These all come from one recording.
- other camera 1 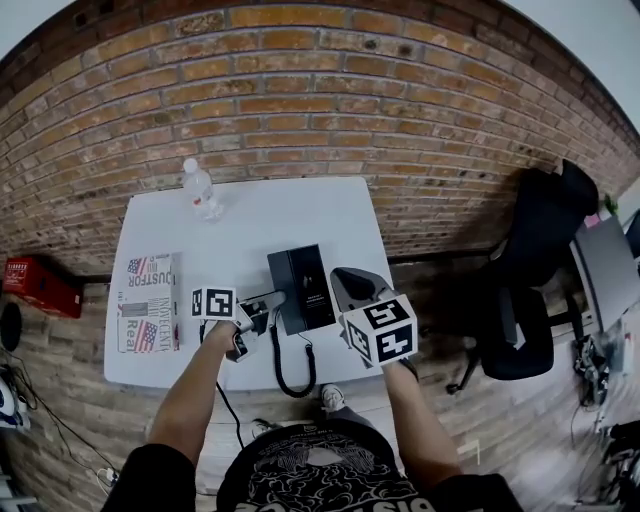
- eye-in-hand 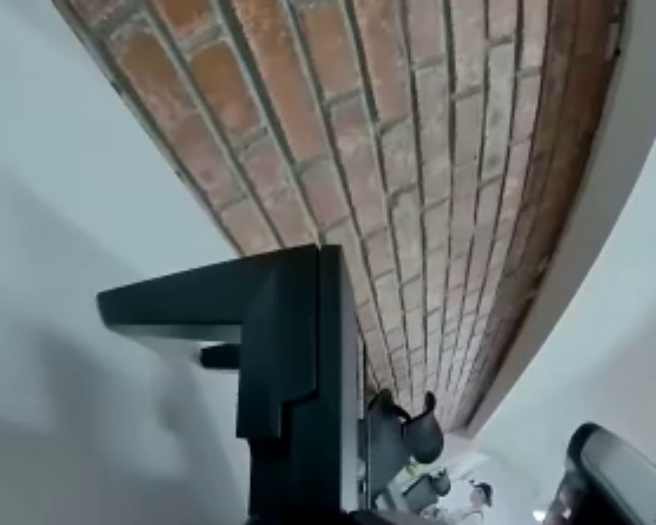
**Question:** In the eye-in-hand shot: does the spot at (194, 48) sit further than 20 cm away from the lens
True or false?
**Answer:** True.

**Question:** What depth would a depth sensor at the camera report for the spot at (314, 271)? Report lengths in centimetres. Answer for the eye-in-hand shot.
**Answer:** About 11.9 cm.

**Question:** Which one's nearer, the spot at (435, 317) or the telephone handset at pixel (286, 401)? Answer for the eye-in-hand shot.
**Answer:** The telephone handset at pixel (286, 401).

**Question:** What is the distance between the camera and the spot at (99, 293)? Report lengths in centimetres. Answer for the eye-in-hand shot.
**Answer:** About 13.9 cm.

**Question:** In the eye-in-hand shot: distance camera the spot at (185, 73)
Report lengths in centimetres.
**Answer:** About 33.6 cm.

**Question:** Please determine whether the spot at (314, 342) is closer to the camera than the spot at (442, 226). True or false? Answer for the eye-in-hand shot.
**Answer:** True.

